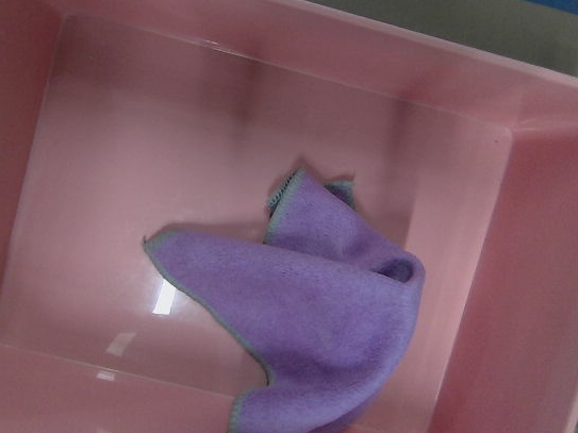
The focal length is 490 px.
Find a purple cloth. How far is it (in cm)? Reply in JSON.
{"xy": [318, 301], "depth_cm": 28.3}
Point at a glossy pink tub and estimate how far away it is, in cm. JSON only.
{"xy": [120, 95], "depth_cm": 31.1}
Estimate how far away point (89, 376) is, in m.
0.32
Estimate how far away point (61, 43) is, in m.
0.31
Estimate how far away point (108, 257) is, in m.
0.32
